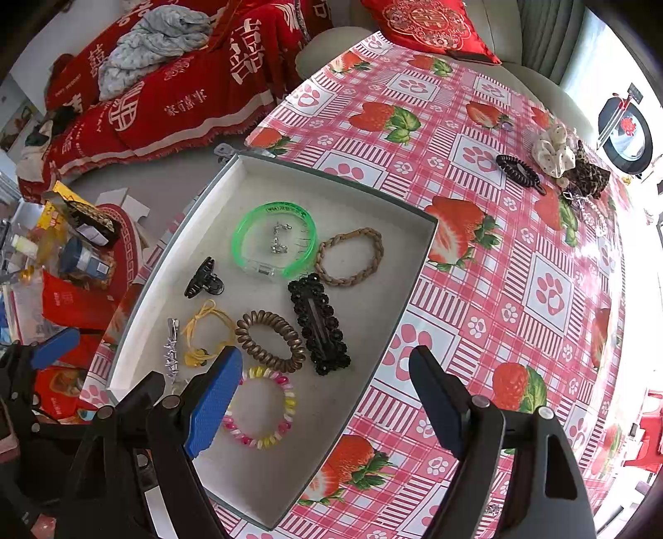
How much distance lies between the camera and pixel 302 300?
0.668ft

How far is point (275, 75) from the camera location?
2.079 feet

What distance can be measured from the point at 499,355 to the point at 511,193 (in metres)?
0.184

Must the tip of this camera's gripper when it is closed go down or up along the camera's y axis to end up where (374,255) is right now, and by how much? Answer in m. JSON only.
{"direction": "up", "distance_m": 0.060}

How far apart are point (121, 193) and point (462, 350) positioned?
1.287 metres

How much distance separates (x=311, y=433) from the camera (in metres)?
0.177

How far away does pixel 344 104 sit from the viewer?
0.948 ft

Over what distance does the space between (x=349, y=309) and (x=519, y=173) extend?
0.268m

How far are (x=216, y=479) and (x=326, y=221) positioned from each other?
264 millimetres

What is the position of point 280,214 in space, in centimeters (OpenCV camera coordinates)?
(-4.2, -6.5, 23.3)

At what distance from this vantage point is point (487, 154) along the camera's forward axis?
0.797 feet

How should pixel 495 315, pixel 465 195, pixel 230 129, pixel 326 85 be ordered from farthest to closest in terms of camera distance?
pixel 230 129 > pixel 326 85 > pixel 465 195 > pixel 495 315

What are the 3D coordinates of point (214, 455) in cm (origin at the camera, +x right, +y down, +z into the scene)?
(-9.9, 15.5, 17.6)

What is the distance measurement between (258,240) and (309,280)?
6.4 cm

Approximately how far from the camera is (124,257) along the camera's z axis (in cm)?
49.8

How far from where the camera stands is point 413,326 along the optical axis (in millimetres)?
198

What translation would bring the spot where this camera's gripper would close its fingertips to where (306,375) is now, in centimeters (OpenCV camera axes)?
(-1.6, 3.6, 6.3)

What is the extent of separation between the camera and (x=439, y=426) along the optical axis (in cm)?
7.3

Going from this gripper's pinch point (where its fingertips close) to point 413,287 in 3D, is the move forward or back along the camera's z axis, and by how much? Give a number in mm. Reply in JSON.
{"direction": "forward", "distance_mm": 44}

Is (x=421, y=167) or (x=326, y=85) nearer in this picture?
(x=421, y=167)

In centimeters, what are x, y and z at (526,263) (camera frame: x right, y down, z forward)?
(20.6, -2.0, 20.1)

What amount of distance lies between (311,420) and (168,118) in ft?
3.985

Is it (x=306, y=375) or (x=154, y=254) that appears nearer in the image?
(x=306, y=375)

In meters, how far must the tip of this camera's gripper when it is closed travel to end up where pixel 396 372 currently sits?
0.089

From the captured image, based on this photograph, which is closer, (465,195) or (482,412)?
(482,412)

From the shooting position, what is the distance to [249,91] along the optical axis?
694mm

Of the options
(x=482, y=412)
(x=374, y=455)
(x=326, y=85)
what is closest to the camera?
(x=482, y=412)
